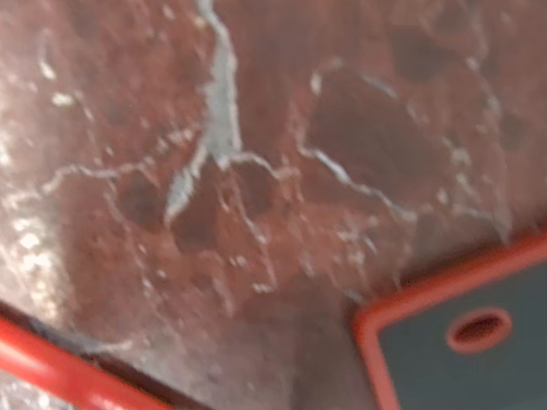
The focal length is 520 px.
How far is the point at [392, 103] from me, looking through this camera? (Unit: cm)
About 9.2 centimeters
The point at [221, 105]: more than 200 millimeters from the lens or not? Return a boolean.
False
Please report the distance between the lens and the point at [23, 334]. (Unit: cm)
About 9.2 centimeters
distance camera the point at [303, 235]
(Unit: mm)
About 97 millimeters
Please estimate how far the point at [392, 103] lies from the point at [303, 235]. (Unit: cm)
About 2.5 centimeters
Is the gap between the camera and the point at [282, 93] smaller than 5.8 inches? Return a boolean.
True
